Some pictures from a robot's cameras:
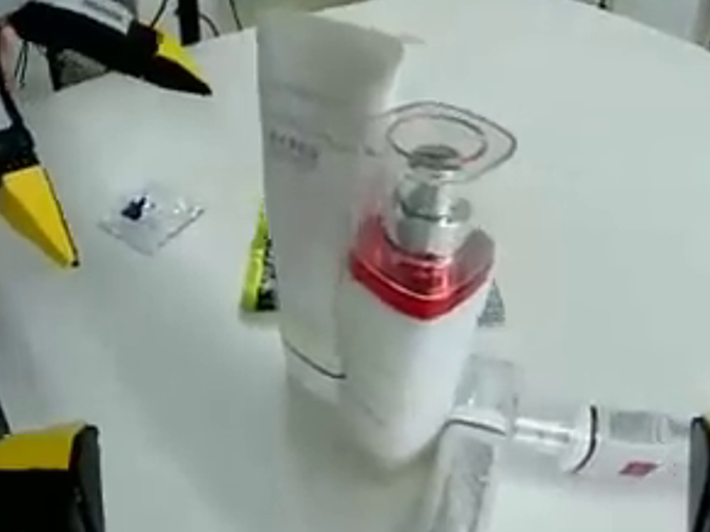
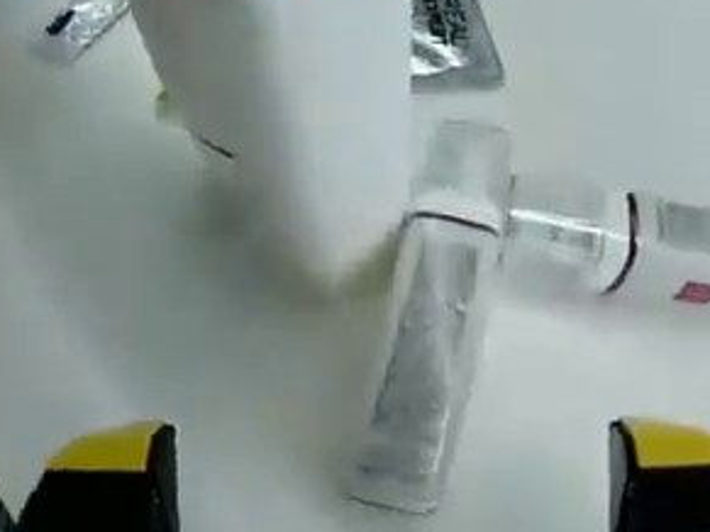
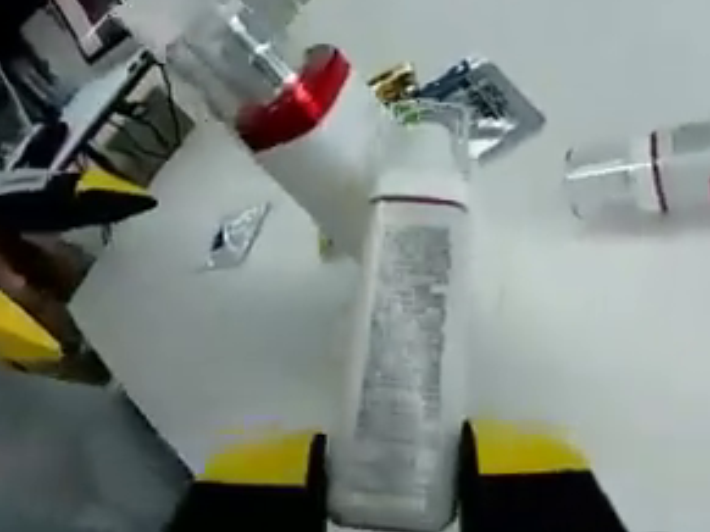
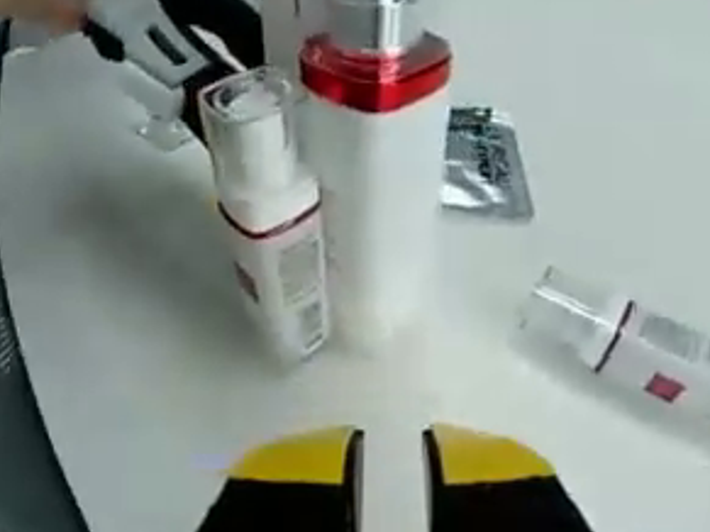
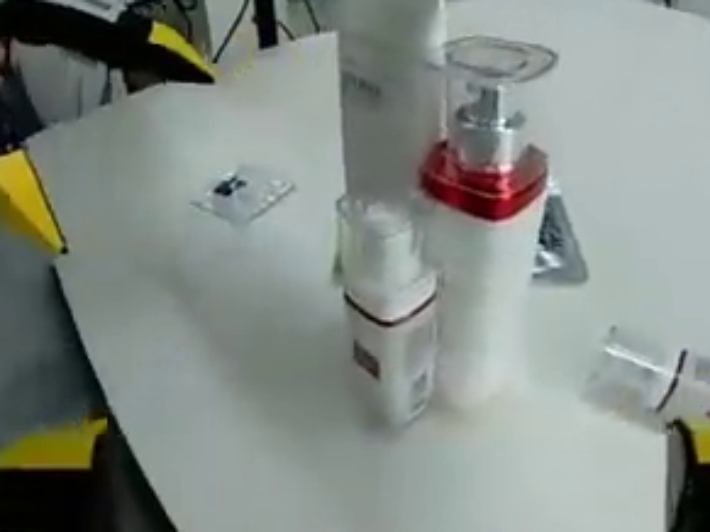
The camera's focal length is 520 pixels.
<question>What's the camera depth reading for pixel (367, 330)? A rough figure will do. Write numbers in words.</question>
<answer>nineteen centimetres</answer>
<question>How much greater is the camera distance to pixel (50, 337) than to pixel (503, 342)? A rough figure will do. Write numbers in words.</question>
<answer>nine centimetres</answer>
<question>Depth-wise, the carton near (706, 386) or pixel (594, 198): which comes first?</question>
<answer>the carton near (706, 386)</answer>
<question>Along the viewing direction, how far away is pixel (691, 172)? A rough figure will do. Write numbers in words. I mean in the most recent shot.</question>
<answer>thirty-eight centimetres</answer>
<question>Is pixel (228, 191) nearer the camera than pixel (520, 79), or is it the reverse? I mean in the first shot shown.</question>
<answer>pixel (228, 191)</answer>
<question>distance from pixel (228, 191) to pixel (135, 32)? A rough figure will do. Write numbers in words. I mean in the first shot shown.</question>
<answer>fifteen centimetres</answer>
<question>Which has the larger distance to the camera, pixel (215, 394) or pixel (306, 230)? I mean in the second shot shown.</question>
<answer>pixel (215, 394)</answer>
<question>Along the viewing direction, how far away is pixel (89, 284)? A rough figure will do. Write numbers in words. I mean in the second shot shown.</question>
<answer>eighteen centimetres</answer>
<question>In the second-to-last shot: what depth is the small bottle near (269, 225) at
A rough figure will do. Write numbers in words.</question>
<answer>fifteen centimetres</answer>
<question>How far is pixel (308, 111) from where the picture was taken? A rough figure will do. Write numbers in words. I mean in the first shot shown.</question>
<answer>sixteen centimetres</answer>
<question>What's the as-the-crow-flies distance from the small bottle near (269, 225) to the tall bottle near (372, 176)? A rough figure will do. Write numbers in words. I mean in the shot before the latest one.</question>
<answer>three centimetres</answer>
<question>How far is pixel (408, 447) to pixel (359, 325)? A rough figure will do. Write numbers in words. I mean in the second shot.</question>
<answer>five centimetres</answer>
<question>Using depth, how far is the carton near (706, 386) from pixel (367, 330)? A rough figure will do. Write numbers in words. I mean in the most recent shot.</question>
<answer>sixteen centimetres</answer>
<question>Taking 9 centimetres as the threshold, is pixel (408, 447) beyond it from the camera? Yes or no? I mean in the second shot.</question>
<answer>yes</answer>
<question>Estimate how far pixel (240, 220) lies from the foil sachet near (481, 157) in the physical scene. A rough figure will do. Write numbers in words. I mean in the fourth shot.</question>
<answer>twenty centimetres</answer>
